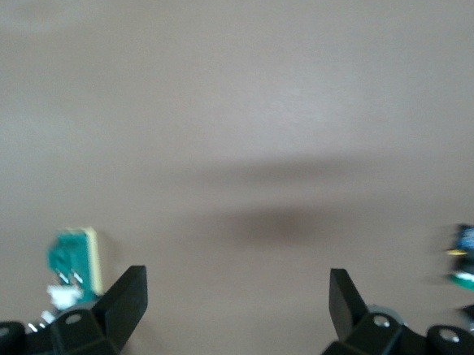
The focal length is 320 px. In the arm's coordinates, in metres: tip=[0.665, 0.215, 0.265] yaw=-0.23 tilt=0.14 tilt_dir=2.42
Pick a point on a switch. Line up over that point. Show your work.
Switch: at (73, 261)
Spot straight below the gripper: (277, 194)
Offset right in the picture ≈ -0.275 m
Offset up in the picture ≈ -0.087 m
Picture right, in the arm's axes = (cos(yaw), sin(yaw)) = (cos(-0.23), sin(-0.23)) = (0.974, -0.228)
Picture up, in the arm's axes = (-sin(yaw), cos(yaw)) = (0.228, 0.974)
Move = offset right × picture right + offset up × picture up = -0.275 × (0.974, -0.228) + (-0.087) × (0.228, 0.974) = (-0.288, -0.022) m
New position = tip + move = (0.665, 0.215) + (-0.288, -0.022) = (0.377, 0.193) m
Length of the move = √((-0.288)² + (-0.022)²) = 0.289 m
Lined up before the move (within 0.02 m)? 0.289 ≥ 0.02, so no
